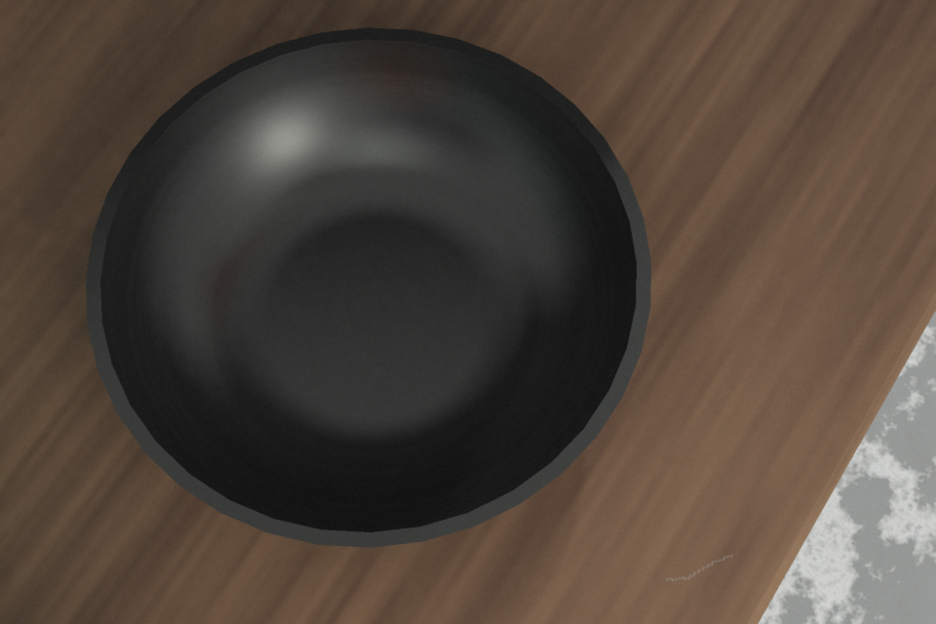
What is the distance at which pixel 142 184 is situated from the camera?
355mm

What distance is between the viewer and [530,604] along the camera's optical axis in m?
0.35

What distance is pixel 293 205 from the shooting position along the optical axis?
1.233 ft

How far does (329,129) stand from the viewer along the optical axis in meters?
0.38

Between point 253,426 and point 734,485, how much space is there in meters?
0.10

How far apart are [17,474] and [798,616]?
0.85 metres

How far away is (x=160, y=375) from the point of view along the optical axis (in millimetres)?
348

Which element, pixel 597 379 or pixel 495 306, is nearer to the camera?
pixel 597 379

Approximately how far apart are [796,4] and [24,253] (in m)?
0.19

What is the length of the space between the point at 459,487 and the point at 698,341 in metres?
0.07

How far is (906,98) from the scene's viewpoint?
39.1 cm

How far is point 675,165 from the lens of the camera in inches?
15.14

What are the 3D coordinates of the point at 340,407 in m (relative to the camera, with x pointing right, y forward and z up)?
(-0.027, 0.359, -0.020)

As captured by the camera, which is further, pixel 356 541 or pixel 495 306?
pixel 495 306

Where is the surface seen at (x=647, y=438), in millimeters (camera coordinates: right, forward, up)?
(39, 360, -27)

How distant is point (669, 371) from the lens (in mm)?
365

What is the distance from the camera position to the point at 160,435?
0.33m

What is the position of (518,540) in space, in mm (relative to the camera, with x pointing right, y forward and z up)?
(10, 351, -48)

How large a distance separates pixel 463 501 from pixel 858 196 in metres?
0.12

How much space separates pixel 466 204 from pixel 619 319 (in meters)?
0.05
